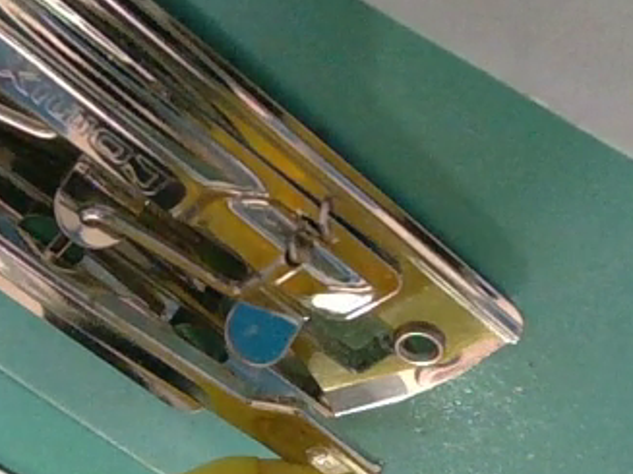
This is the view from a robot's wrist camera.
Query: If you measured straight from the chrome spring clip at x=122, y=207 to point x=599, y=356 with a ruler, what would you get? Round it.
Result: 2 in
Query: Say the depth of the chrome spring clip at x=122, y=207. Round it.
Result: 3 in
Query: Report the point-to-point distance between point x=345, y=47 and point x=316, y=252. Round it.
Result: 1 in
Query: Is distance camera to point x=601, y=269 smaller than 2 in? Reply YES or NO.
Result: NO
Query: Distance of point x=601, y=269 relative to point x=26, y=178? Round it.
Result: 2 in
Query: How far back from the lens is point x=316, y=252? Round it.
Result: 3 in
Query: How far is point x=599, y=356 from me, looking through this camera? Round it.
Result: 3 in
